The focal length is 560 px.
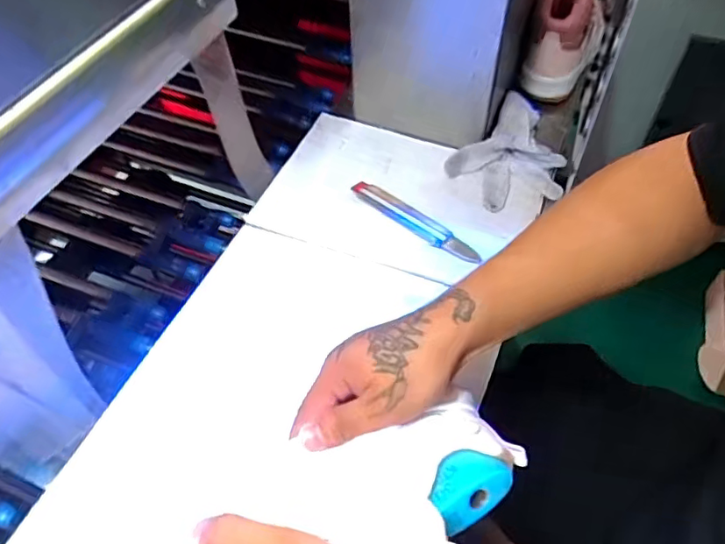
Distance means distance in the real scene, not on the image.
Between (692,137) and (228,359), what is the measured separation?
0.44 m

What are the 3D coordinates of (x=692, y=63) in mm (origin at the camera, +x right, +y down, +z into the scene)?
(660, -417, 1093)

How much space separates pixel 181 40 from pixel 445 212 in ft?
1.02

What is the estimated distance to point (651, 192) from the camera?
0.39 metres

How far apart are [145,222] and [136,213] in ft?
0.06

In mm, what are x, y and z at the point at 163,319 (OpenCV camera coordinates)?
(-209, 51, 605)

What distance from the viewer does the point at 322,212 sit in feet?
2.05

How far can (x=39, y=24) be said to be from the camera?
0.59 m

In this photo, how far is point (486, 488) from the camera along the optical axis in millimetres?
357

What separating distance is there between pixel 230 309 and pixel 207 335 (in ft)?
0.11

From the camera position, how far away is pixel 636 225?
38.3 cm

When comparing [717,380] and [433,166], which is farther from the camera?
[717,380]

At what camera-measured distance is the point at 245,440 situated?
1.679 feet

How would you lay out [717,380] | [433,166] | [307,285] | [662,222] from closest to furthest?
[662,222] → [307,285] → [433,166] → [717,380]

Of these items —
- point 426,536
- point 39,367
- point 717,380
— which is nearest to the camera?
point 426,536

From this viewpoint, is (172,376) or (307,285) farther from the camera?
(307,285)

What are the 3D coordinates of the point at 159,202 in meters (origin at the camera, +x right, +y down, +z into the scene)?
(-0.244, -0.083, 0.698)

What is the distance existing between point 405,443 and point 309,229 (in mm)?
278

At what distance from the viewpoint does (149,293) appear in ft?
2.08

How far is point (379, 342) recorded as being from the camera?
1.266 ft

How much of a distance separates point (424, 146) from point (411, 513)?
1.452 ft

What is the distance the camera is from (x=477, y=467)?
1.206 feet

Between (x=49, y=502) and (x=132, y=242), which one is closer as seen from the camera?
(x=49, y=502)
